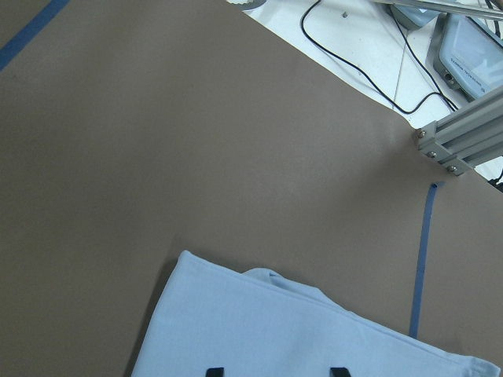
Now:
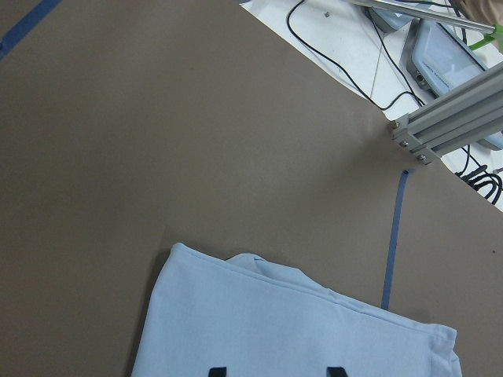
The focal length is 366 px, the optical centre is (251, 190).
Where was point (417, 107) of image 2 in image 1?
[446, 111]
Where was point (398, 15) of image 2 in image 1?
[422, 11]
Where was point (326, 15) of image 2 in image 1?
[344, 15]
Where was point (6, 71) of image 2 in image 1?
out of view
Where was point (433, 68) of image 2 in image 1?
[463, 66]
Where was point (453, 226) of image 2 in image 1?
[490, 243]
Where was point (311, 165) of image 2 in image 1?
[326, 183]
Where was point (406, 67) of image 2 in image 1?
[433, 66]
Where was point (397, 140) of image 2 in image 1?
[423, 151]
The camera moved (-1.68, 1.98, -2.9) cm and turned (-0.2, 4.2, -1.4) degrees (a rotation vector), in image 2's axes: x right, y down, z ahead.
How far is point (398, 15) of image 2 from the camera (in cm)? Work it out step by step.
In image 1: (422, 11)
Lens distortion: small
Corrected for the turn = (422, 11) rotated by (0.2, -4.2, 1.4) degrees = (395, 19)
Parallax in y = 19 - 15 = 4 px, too small to triangulate
Estimated depth ≈ 73.3 cm
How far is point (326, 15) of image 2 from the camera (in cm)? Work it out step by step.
In image 1: (344, 15)
Lens distortion: small
Corrected for the turn = (344, 15) rotated by (0.2, -4.2, 1.4) degrees = (320, 18)
Parallax in x = 320 - 326 = -6 px, too small to triangulate
Estimated depth ≈ 66.8 cm
